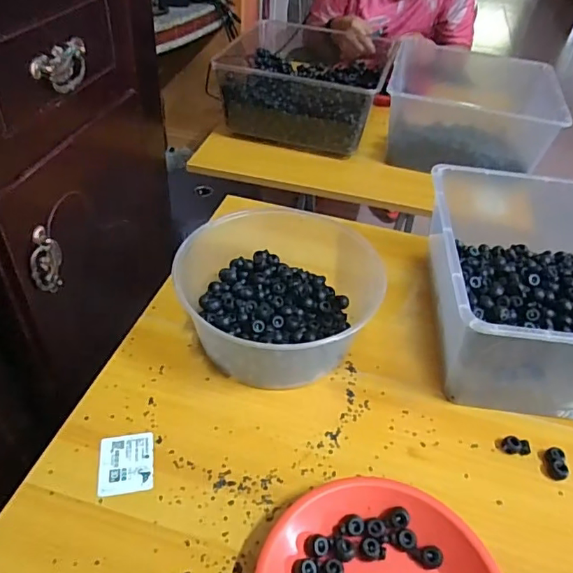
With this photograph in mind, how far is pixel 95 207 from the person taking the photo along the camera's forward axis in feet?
2.224

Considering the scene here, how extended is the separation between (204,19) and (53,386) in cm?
99.8

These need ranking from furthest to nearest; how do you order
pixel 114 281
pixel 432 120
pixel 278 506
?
pixel 432 120 → pixel 114 281 → pixel 278 506

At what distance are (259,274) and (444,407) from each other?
263 mm

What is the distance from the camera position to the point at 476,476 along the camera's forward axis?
49.7cm

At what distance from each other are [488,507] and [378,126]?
2.415 feet

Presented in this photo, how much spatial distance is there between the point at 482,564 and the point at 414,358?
0.234m

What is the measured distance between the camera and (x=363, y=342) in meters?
0.606

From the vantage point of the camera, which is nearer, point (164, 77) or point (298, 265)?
point (298, 265)

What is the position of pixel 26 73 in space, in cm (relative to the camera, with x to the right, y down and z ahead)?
(-24.8, -20.3, 48.4)

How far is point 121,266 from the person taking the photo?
2.521 ft

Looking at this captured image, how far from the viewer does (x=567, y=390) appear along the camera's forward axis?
0.535 meters

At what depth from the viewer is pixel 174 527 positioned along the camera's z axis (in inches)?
17.48

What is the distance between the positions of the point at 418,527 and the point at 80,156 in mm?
550

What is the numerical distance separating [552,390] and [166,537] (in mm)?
412

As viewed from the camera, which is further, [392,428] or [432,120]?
[432,120]

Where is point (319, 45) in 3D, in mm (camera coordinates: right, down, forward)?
(88, -635, 1341)

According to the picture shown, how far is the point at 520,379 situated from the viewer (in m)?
0.542

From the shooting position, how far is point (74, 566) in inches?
16.41

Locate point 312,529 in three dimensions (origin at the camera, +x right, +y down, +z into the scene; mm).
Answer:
(22, 208, 436)

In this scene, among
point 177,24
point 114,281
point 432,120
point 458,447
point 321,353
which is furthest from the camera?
point 177,24

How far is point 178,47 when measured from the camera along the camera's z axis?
1269 millimetres

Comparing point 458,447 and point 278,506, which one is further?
point 458,447
